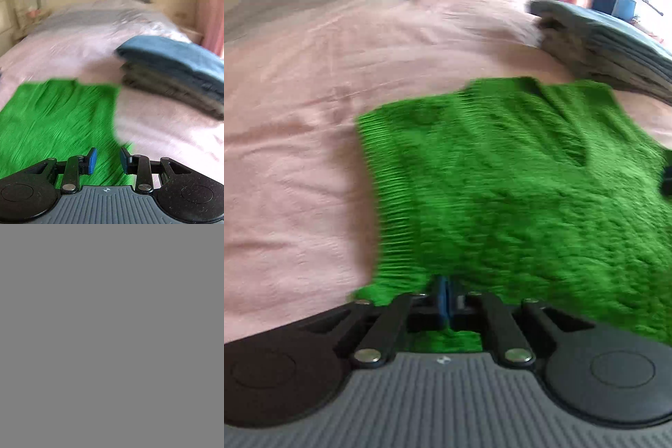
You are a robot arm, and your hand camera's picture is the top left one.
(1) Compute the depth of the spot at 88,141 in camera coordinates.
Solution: 18 centimeters
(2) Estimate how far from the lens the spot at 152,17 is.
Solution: 73 centimeters
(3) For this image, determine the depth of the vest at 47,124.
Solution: 20 centimeters
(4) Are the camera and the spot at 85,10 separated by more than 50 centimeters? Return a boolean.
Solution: true
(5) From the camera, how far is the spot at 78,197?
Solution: 5 centimeters
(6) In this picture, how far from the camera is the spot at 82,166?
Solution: 8 centimeters
